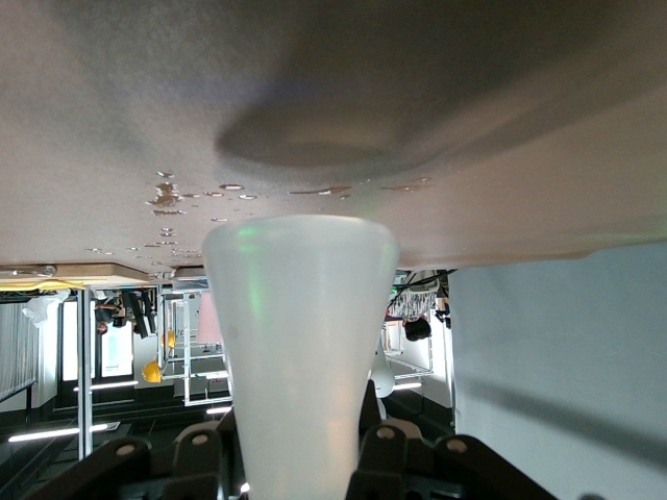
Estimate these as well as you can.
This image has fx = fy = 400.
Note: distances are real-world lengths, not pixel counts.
A straight line from the point at (528, 65) to the point at (647, 423) would be 1.603 m long.
Of the point at (490, 468) and the point at (222, 184), the one in front from the camera's view is the point at (490, 468).
The distance from the camera to the point at (647, 423) comes out to 1.250 m.
From the lens, the point at (528, 65) is about 0.082 m away.
The range from the camera to the point at (46, 164) is 0.125 m.
The point at (622, 395) appears at a camera distance of 1.321 m.
The distance from the camera to the point at (624, 313) is 1.307 m.
